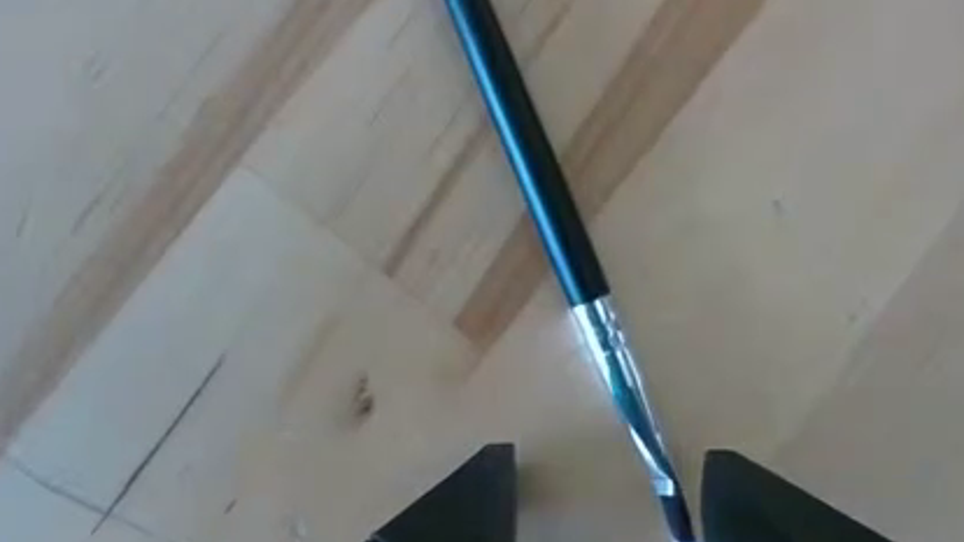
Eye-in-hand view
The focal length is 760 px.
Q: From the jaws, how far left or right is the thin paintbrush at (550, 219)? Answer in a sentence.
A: The lateral move that lines the hand up with the thin paintbrush at (550, 219) is 0.9 centimeters left.
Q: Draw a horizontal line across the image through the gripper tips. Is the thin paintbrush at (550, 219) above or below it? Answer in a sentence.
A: In the image, the thin paintbrush at (550, 219) is above the gripper tips.
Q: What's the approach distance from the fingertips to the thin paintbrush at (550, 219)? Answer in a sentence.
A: Looking down the gripper's axis, the fingertips are behind the thin paintbrush at (550, 219) by 0.7 centimeters.
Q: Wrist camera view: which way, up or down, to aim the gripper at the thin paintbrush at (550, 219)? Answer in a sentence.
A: In the camera picture, the jaws need to travel toward the thin paintbrush at (550, 219) by going up.
